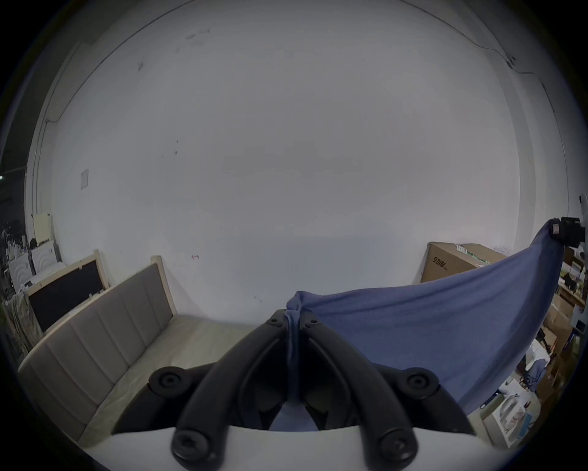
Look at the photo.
<question>What distance separates the point at 415,136 from the camera? A rough figure will do.</question>
<answer>641 mm</answer>
<question>At what distance from the camera does the point at 327,117 appear? A rough figure will do.</question>
<answer>652 mm</answer>
<question>How far away does the point at 258,294 sit from the point where this was shot? A rough figure will do.</question>
<answer>866 mm</answer>
<question>distance from the point at 161,246 to the point at 415,136? A rough figure will do.</question>
<answer>1490 mm</answer>
<question>Please report the distance between the lens and the point at 161,246. A rough figure will do.</question>
<answer>818 mm</answer>
<question>What is the distance between the camera and the point at 172,264? A rough figure will do.</question>
<answer>844 mm</answer>
<question>Say whether the point at 392,148 is located less than 300 mm from the camera that shot this.</question>
<answer>no</answer>
